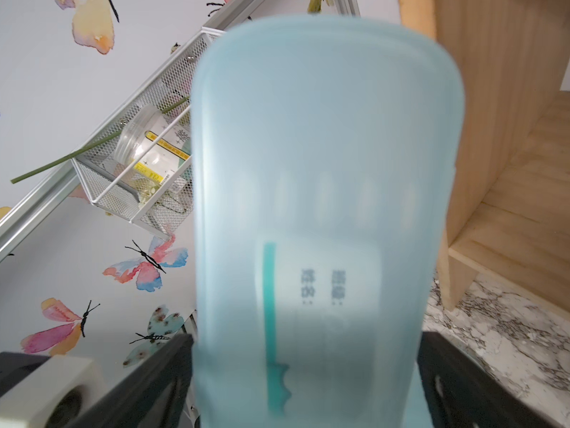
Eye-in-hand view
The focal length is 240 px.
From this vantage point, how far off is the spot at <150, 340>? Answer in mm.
596 millimetres.

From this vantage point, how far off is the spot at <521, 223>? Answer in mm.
193 millimetres.

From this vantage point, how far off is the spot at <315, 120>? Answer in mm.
63 millimetres.

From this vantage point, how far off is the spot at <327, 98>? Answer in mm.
62 millimetres.

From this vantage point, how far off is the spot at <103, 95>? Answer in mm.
398 millimetres.

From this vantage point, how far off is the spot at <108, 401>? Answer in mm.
67 millimetres.

